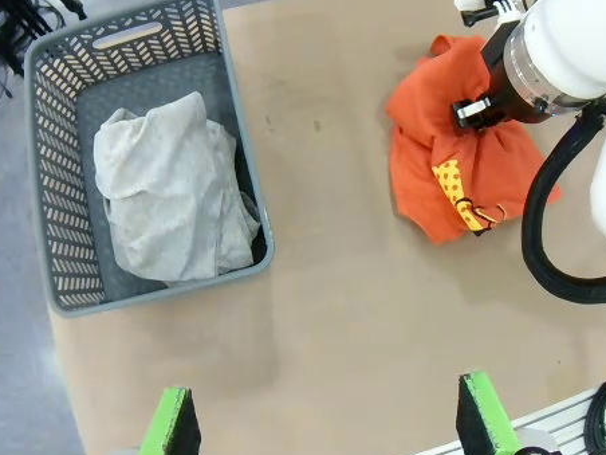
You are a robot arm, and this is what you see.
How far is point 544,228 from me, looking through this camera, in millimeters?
approximately 555 mm
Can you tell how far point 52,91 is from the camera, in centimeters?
approximately 50.3 cm
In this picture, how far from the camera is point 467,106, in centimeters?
approximately 44.4 cm
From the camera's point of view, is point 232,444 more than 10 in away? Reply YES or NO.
YES
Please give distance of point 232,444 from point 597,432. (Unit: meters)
approximately 0.585 m
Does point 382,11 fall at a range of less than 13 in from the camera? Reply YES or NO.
NO
